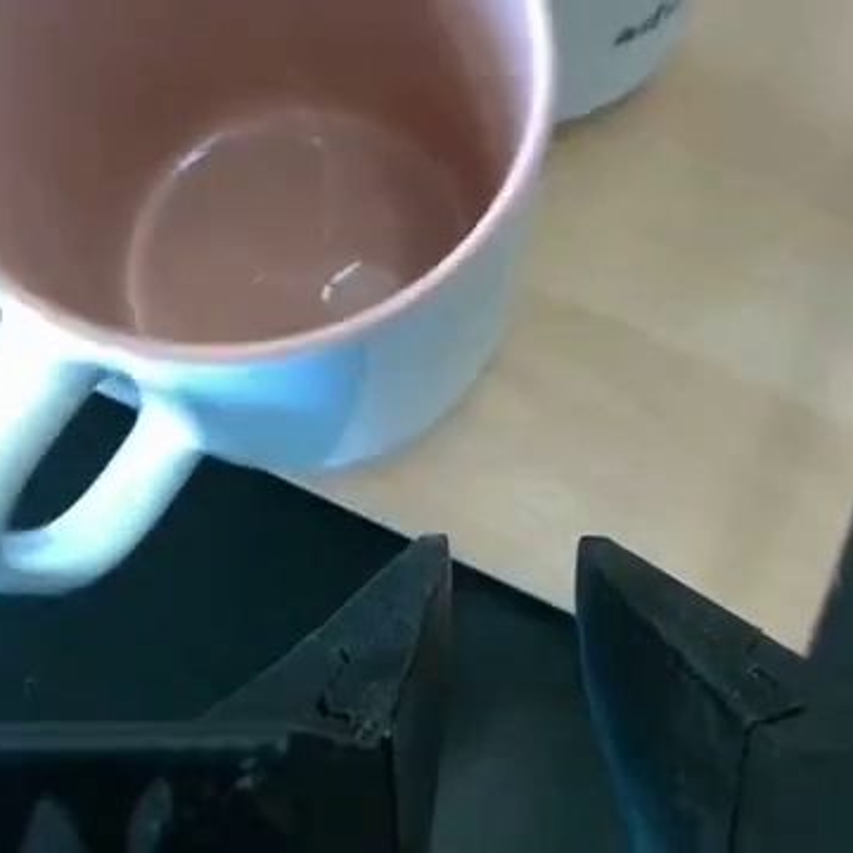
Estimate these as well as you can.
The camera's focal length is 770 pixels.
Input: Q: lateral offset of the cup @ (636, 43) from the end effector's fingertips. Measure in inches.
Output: 1.4 inches right.
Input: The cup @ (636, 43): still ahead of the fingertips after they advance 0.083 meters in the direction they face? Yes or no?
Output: yes
